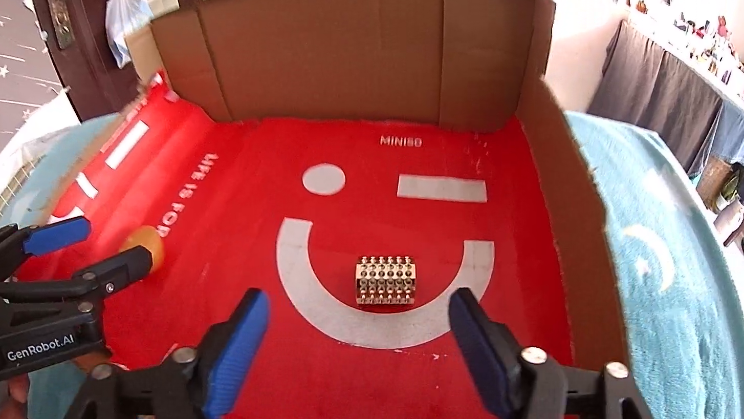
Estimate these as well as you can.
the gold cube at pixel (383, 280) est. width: 0.030m
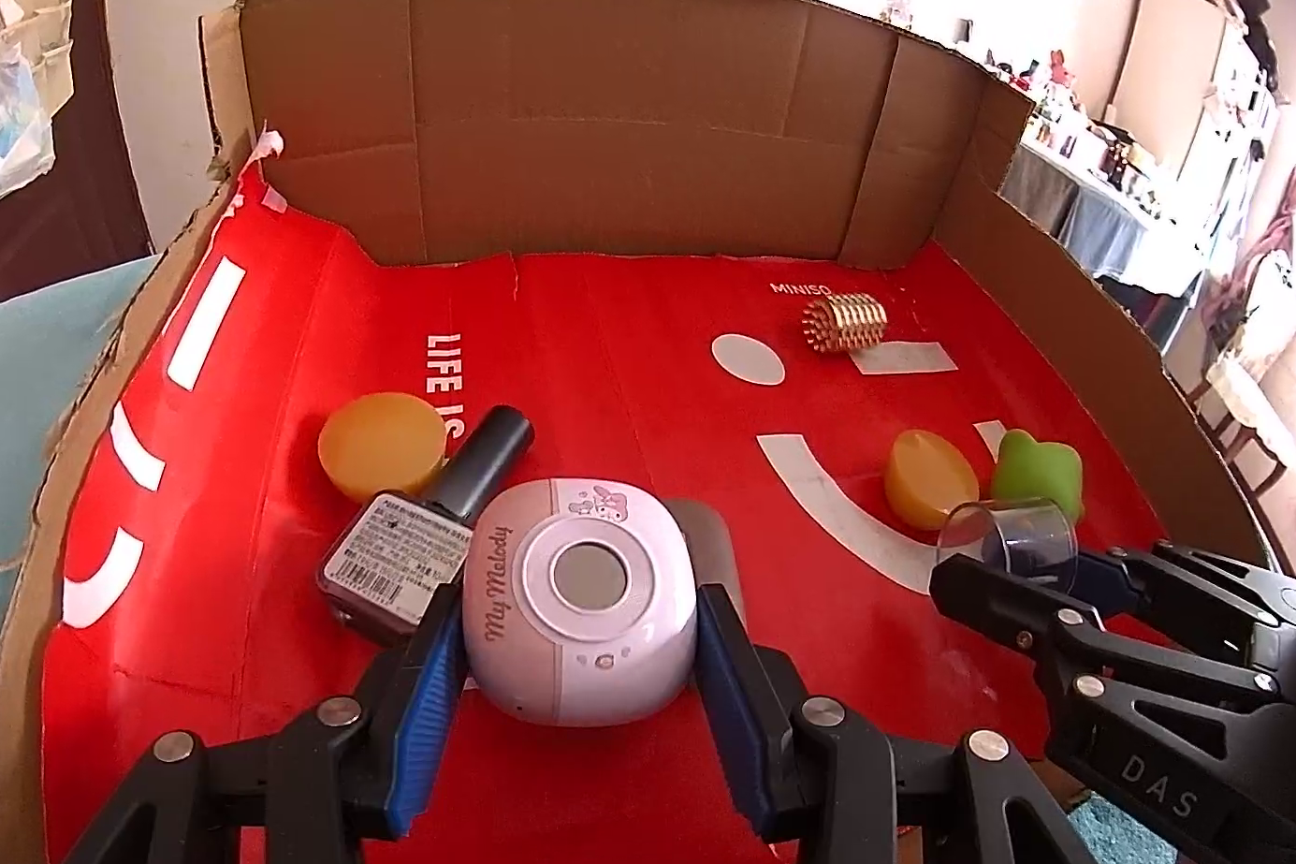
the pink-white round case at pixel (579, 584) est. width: 0.043m
